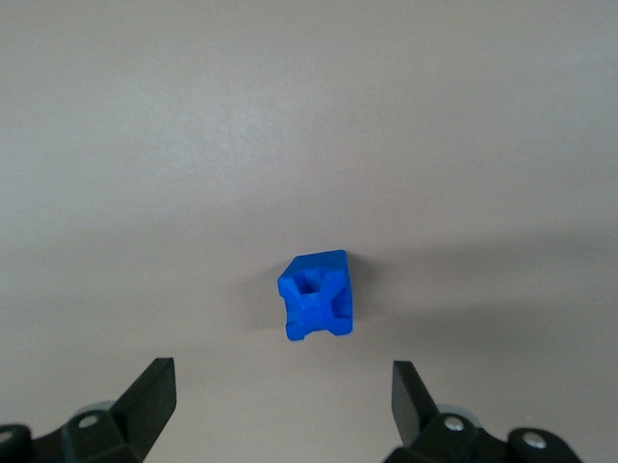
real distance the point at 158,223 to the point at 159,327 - 98 millimeters
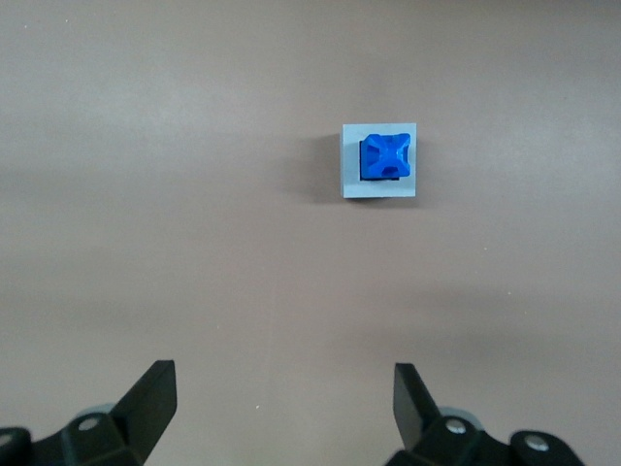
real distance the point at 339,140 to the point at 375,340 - 308 millimeters
